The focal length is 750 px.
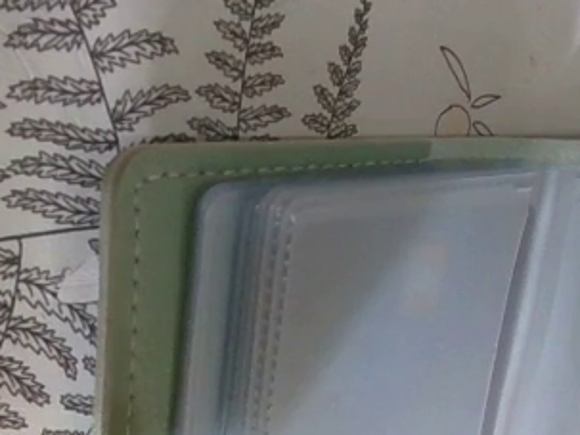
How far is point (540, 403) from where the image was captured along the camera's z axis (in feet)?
0.50

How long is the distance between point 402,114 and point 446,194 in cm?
1.6

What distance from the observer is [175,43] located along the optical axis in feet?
0.30

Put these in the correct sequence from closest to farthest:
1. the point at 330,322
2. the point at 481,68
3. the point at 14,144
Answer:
1. the point at 14,144
2. the point at 330,322
3. the point at 481,68

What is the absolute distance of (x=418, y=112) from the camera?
0.12 m

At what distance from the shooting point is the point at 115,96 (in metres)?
0.09

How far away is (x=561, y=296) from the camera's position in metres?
0.15

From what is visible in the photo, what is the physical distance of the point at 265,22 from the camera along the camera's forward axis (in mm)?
100

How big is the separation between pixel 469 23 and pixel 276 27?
39mm

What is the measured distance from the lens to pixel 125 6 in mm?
87

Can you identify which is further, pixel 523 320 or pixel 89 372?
pixel 523 320

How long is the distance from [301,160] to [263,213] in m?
0.02

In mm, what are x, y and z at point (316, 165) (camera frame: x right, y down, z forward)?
(3, -7, 110)

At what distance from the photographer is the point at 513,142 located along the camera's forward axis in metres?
0.14

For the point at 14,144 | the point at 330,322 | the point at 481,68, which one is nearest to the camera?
the point at 14,144

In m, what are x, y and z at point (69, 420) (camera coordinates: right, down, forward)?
(-0.029, 0.027, 0.094)

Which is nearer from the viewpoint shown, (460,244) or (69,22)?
(69,22)

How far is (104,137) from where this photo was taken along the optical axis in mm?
88

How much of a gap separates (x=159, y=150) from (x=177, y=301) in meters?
0.02

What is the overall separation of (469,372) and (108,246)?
68 millimetres

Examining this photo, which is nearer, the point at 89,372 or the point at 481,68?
the point at 89,372

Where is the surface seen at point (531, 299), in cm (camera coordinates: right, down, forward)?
(4.2, 1.5, 13.9)

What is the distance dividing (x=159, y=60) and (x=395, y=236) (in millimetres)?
41
